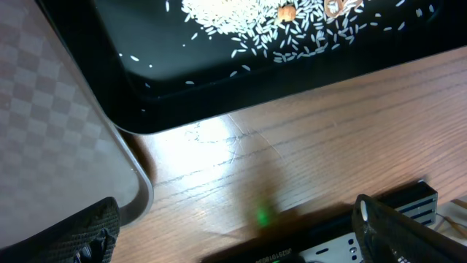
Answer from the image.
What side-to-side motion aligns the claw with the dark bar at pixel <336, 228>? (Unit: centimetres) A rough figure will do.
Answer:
13 right
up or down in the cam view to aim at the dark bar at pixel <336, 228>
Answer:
down
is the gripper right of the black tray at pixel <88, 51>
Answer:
yes
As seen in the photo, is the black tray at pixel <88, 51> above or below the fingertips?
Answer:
above
